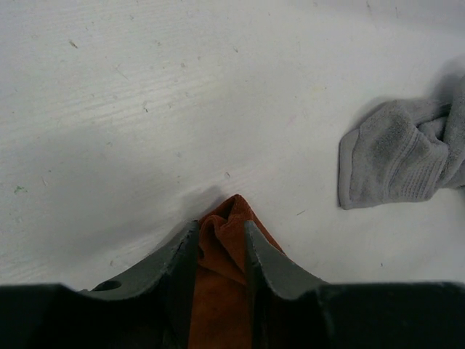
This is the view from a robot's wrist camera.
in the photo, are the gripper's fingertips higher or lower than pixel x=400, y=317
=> higher
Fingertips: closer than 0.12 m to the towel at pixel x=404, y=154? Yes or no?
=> no
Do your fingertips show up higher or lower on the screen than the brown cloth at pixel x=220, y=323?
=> higher
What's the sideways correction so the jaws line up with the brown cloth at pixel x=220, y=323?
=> left 0.005 m
